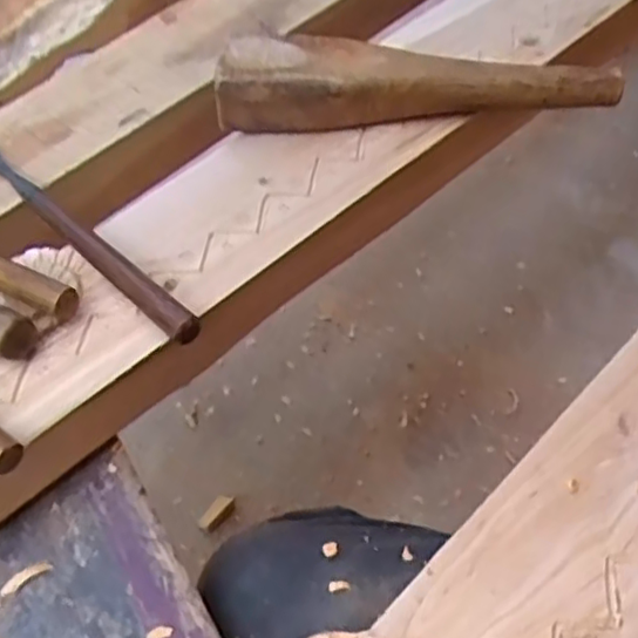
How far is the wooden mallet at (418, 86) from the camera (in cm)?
51.3
